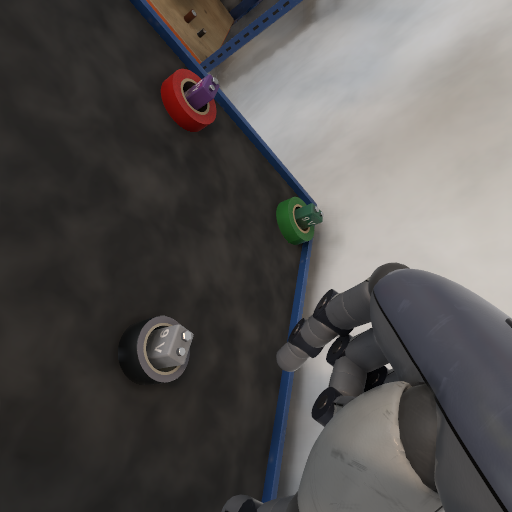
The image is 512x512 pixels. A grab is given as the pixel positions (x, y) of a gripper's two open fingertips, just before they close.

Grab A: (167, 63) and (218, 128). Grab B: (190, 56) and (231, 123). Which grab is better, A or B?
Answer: A

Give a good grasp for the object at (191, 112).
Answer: [[169, 61], [216, 131]]

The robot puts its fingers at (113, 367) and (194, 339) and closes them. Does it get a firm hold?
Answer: Yes

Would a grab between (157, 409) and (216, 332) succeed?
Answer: No

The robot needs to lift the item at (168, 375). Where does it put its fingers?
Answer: [[149, 303], [163, 399]]

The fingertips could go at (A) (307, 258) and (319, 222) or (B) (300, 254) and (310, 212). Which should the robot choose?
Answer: B

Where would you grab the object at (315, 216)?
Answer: [[294, 192], [302, 246]]

